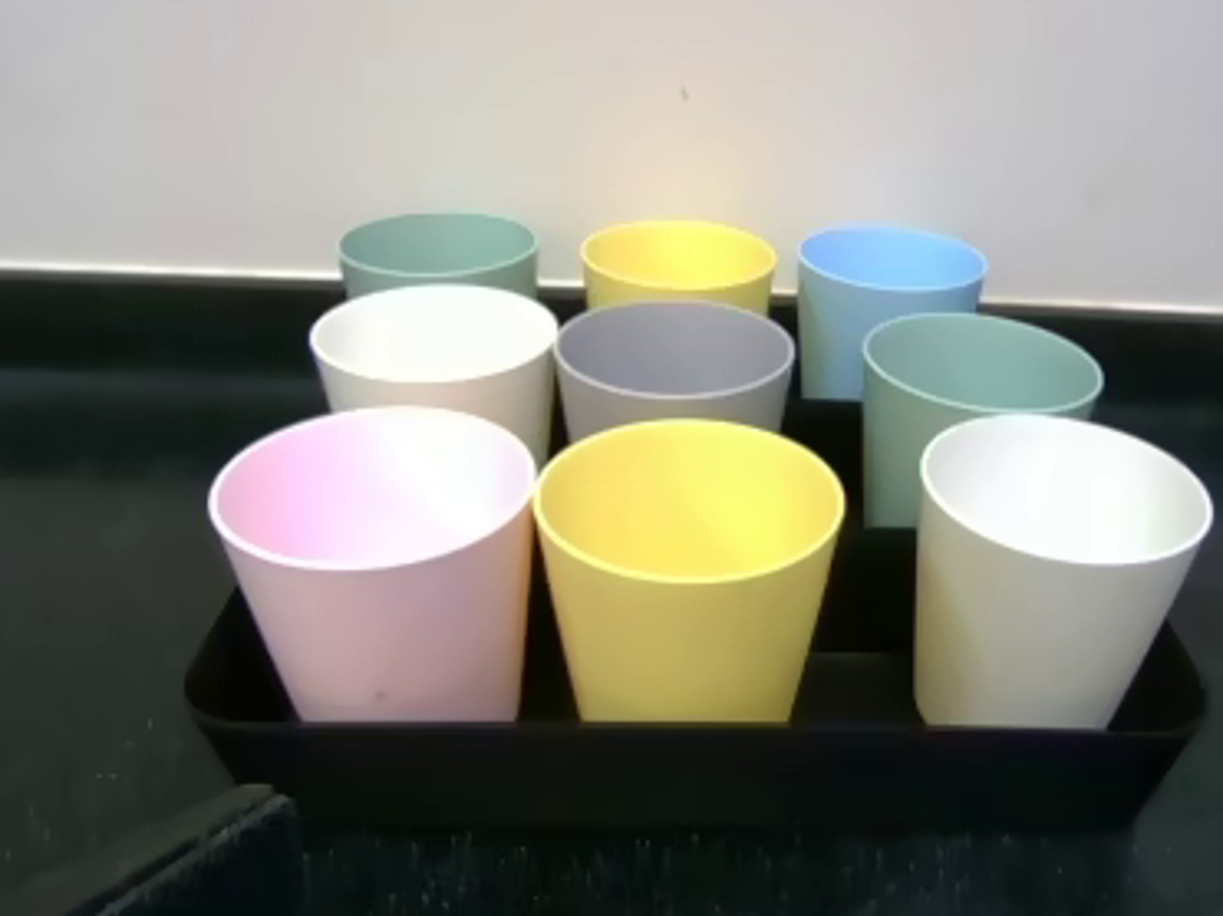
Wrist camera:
Input: Quick check: the pink cup at x=370, y=505 wider than 0.026 meters? Answer yes or no.
Output: Yes
Input: How wide is the yellow cup at x=687, y=505 from the gripper's point of view?
Output: 0.063 meters
Input: Please tell me the depth of the pink cup at x=370, y=505 as seen from the camera.
Output: 0.281 meters
